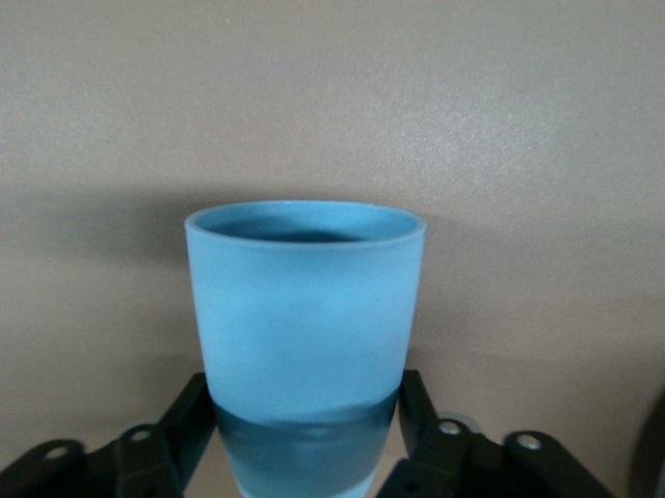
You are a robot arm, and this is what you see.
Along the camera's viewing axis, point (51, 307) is 173 millimetres out.
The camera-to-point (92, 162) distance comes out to 164 millimetres.
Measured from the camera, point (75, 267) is 171 millimetres away.
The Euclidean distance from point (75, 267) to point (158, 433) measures 94 millimetres.
